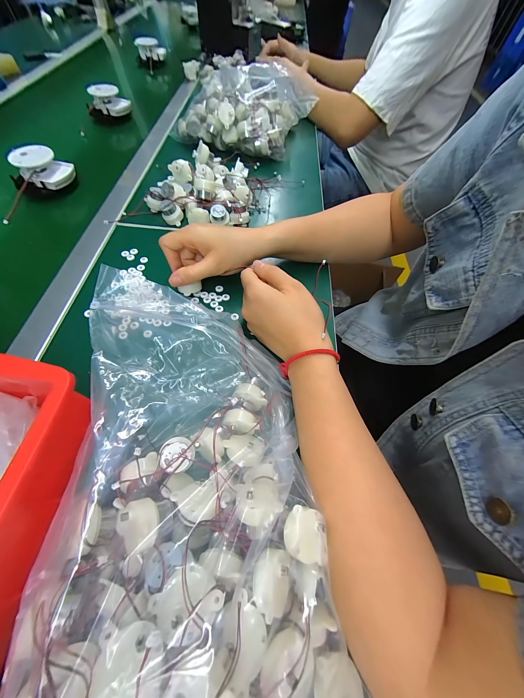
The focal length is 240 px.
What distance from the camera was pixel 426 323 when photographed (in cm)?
25.9

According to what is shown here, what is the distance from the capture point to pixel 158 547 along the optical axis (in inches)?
6.45

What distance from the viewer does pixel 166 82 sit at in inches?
30.97

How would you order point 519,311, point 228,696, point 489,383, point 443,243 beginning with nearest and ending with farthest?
point 228,696 → point 519,311 → point 489,383 → point 443,243

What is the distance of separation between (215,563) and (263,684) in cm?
6.0

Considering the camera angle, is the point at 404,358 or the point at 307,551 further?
the point at 404,358

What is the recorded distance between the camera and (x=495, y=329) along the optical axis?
7.54 inches

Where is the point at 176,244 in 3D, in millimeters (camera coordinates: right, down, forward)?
(-103, -127, 289)

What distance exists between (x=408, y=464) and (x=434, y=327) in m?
0.150

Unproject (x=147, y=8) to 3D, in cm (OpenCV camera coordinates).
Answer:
(-54.4, -162.4, 113.5)

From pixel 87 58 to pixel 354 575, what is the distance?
4.617ft

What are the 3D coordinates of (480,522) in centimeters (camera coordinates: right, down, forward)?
(14.8, 11.7, 16.1)

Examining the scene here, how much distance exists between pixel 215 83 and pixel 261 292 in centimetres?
53.0

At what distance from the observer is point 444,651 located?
0.131m

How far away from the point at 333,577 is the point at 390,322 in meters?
0.335

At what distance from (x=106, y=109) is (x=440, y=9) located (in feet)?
2.277

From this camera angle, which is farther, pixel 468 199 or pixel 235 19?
pixel 235 19

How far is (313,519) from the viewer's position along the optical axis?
6.87 inches

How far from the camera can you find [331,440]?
0.192 metres

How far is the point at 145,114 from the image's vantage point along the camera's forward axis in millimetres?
927

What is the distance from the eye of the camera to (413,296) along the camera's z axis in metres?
0.286

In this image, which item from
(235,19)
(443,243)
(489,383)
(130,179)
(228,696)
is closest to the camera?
(228,696)
